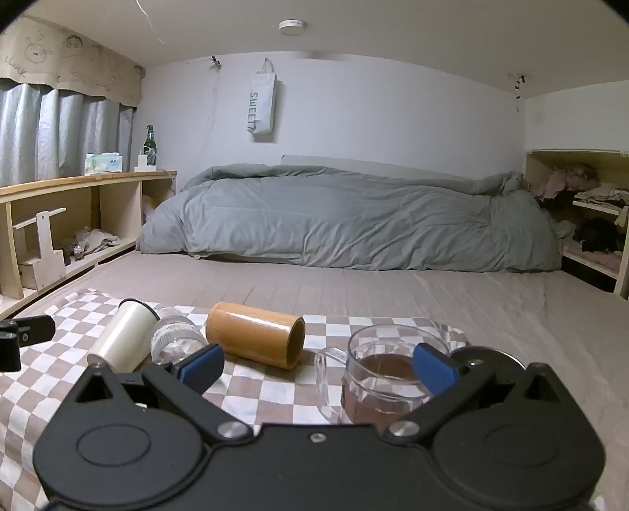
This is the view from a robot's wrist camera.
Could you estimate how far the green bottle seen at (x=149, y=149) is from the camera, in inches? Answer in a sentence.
The distance from the camera to the green bottle seen at (x=149, y=149) is 48.3 inches.

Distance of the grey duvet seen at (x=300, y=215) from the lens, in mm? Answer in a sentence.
The grey duvet seen at (x=300, y=215) sits 1080 millimeters from the camera.

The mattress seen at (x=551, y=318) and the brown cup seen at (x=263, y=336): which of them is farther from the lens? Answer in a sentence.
Out of the mattress seen at (x=551, y=318) and the brown cup seen at (x=263, y=336), the one further from the camera is the mattress.

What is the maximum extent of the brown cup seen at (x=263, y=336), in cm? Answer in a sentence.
The actual length of the brown cup seen at (x=263, y=336) is close to 13.4 centimeters.

